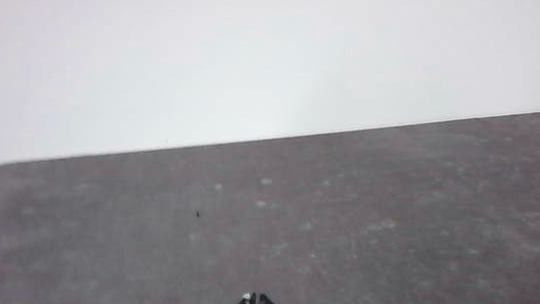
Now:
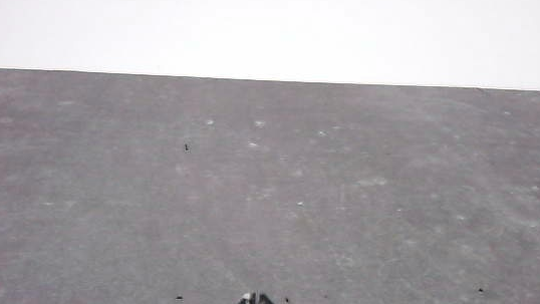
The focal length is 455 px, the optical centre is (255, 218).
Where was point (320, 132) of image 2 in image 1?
[326, 183]
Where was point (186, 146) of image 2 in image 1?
[197, 214]
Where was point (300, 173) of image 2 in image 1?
[309, 225]
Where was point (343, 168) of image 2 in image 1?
[351, 215]
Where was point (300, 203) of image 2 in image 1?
[313, 256]
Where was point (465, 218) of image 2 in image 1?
[478, 251]
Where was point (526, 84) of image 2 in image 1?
[523, 109]
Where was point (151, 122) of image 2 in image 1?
[163, 195]
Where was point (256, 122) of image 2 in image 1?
[263, 181]
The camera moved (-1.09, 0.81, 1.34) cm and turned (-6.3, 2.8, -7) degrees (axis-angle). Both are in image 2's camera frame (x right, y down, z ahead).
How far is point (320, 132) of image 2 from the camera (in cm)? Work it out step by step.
In image 1: (326, 183)
Lens distortion: small
Without the rotation = (326, 183) rotated by (6.3, -2.8, 7) degrees = (311, 140)
Parallax in x = 311 - 320 = -9 px, too small to triangulate
Depth ≈ 59.7 cm
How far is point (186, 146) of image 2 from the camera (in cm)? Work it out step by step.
In image 1: (197, 214)
Lens distortion: small
Without the rotation = (197, 214) rotated by (6.3, -2.8, 7) degrees = (178, 155)
Parallax in y = 155 - 146 = 9 px, too small to triangulate
Depth ≈ 52.7 cm
